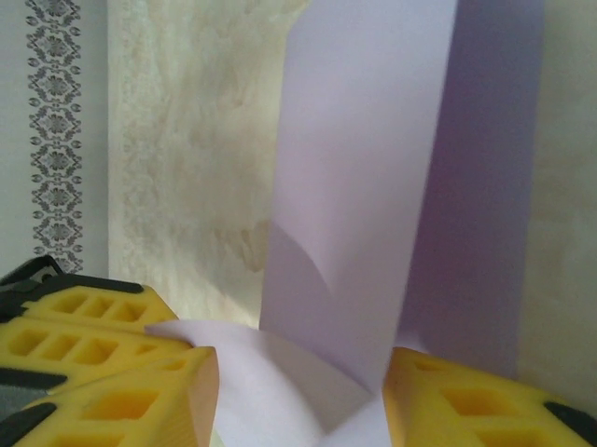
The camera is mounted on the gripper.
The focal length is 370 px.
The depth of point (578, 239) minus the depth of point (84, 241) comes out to -55.7 centimetres.
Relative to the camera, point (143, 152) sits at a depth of 38.1 centimetres.
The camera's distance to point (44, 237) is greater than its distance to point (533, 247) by 51.8 centimetres.
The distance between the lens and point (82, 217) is 62.0 centimetres.
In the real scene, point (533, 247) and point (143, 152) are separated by 38.0 centimetres, point to point.
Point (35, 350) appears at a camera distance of 11.2 centimetres.
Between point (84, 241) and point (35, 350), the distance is 59.0 centimetres.
